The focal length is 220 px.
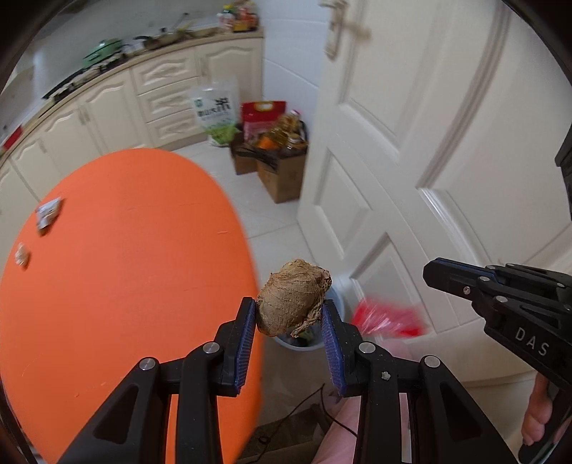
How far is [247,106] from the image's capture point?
40.56 inches

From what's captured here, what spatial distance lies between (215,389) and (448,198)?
42.6 cm

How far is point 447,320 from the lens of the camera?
14.58 inches

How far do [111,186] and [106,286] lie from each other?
18.3 centimetres

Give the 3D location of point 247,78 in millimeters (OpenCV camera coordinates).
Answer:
(-263, -1138, 1161)

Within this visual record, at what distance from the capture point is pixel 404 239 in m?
0.46

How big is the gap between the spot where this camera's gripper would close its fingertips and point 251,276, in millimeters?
100

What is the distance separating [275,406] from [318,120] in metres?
1.05

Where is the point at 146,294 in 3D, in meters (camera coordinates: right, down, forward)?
(-0.148, 0.045, 0.203)

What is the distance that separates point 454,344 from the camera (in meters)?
0.35

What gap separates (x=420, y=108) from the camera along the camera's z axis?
28.8 centimetres

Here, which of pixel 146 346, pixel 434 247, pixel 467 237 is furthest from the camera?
pixel 434 247

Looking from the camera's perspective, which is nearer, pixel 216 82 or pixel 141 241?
pixel 141 241

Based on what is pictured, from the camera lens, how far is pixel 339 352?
0.08 metres

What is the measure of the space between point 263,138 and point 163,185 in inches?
34.62

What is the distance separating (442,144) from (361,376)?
0.39 meters

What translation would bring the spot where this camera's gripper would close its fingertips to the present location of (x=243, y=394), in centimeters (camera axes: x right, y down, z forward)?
(-3.7, 8.7, 3.2)

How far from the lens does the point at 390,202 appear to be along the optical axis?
0.47m

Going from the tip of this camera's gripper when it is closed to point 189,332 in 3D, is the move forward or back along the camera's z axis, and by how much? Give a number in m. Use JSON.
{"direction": "forward", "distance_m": 0.059}

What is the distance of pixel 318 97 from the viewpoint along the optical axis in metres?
0.58

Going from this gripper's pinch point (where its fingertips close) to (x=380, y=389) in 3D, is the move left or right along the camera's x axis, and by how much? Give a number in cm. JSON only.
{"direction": "right", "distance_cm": 2.8}

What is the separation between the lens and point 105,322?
7.10 inches

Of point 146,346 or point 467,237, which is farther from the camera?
point 467,237

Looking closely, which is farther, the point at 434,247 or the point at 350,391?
the point at 434,247

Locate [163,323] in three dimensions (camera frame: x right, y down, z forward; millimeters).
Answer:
(-121, 71, 190)

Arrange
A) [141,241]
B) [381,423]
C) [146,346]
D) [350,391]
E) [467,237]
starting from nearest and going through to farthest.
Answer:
[381,423], [350,391], [146,346], [141,241], [467,237]

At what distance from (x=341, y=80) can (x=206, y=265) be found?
55.2 cm
